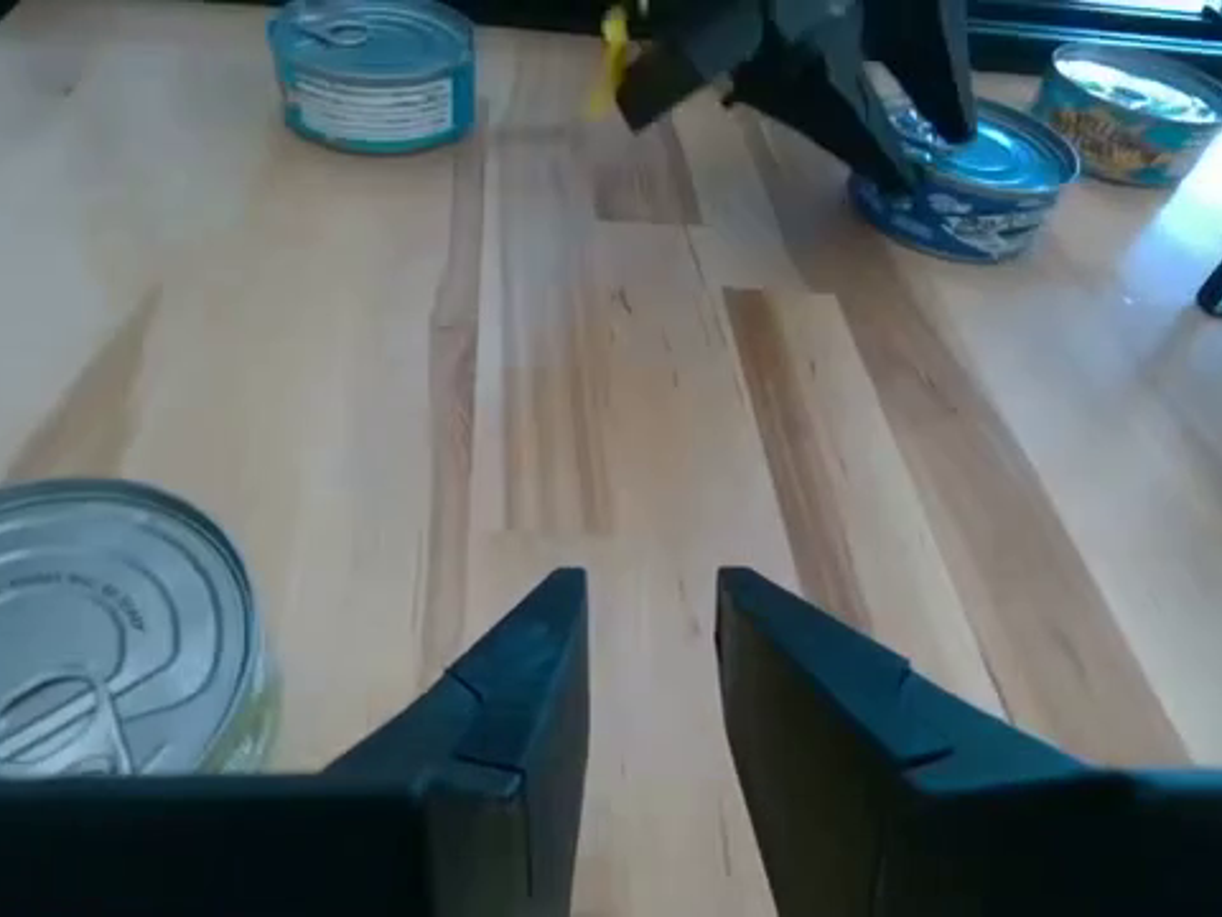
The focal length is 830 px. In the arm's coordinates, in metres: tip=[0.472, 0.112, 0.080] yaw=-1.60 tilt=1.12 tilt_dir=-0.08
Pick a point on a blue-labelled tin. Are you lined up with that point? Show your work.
Blue-labelled tin: at (375, 54)
Spot straight below the gripper: (603, 837)
Gap right in the picture ≈ -0.092 m
Gap up in the picture ≈ 0.282 m
Picture right, in the arm's axes = (cos(yaw), sin(yaw)) = (cos(-1.60), sin(-1.60)) = (-0.029, -1.000)
Picture up, in the arm's axes = (-sin(yaw), cos(yaw)) = (1.000, -0.029)
Move = gap right × picture right + gap up × picture up = -0.092 × (-0.029, -1.000) + 0.282 × (1.000, -0.029) = (0.285, 0.084) m
New position = tip + move = (0.472, 0.112) + (0.285, 0.084) = (0.757, 0.196) m
Length of the move = √(0.285² + 0.084²) = 0.297 m
Lined up (within 0.02 m)? 0.297 ≥ 0.02, so no
